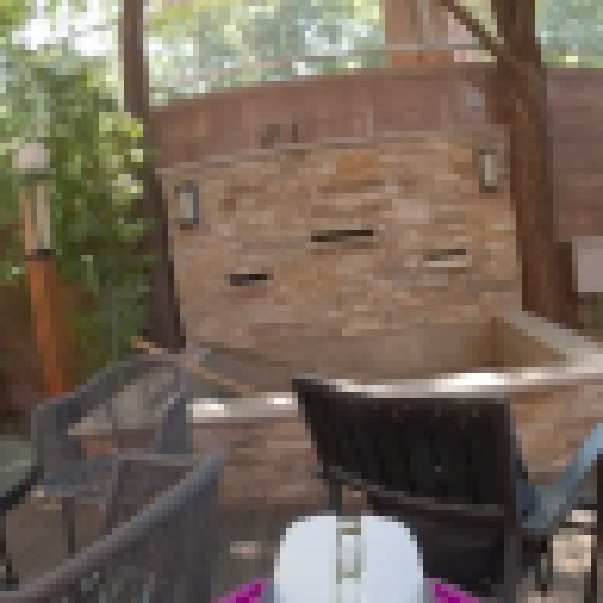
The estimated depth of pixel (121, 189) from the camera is 11.4 ft.
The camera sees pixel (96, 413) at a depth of 7.2 ft.
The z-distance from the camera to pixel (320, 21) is 13.2 ft.
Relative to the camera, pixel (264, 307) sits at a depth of 13.5 ft.
